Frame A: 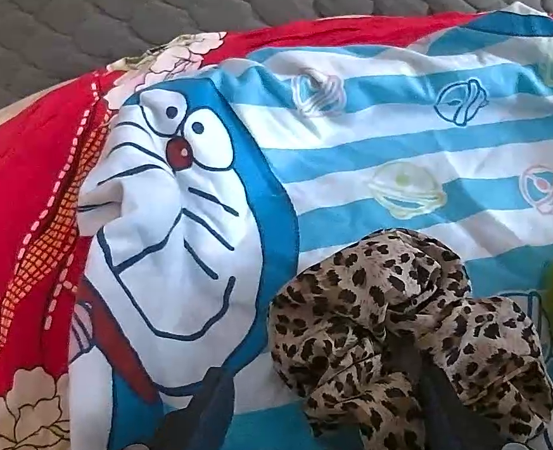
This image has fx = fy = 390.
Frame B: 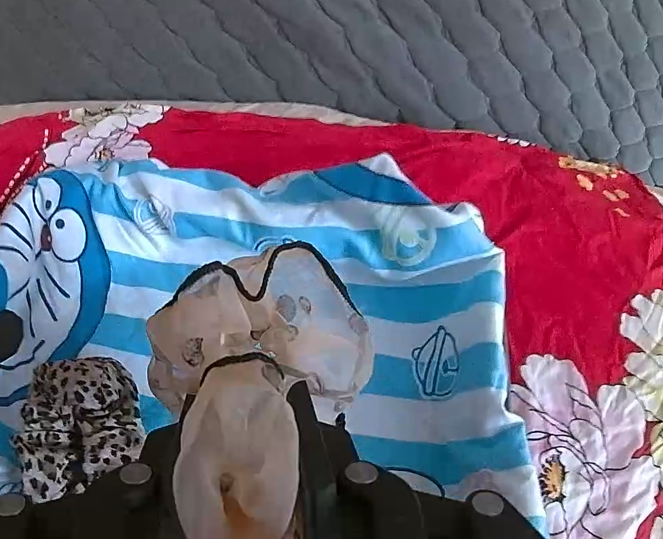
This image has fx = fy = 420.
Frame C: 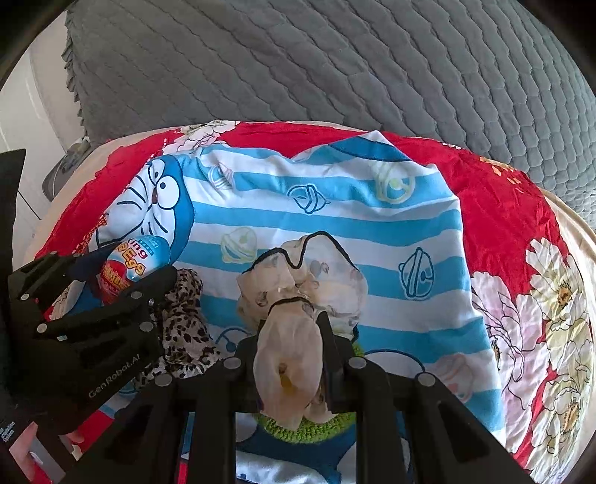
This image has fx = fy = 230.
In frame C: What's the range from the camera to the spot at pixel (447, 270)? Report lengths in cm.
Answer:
12.1
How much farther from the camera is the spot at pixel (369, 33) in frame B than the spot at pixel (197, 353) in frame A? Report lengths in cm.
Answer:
21.7
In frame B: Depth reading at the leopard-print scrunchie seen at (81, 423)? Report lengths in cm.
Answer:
16.0
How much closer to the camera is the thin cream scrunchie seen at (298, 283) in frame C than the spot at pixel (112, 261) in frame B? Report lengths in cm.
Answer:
14.4
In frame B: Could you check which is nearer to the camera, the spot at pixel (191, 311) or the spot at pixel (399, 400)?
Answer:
spot at pixel (191, 311)
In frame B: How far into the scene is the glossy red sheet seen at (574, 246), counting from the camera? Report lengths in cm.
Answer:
27.7
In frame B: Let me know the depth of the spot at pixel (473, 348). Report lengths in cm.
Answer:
19.1
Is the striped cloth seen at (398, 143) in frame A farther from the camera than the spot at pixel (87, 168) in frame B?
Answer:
No.
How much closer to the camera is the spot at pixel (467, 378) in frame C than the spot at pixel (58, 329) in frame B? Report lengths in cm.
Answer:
13.5
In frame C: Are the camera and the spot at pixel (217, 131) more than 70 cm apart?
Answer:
No.
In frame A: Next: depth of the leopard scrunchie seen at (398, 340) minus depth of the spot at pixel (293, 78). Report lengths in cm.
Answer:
-7.8
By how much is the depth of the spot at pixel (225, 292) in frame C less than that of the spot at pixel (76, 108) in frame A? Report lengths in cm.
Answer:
10.4
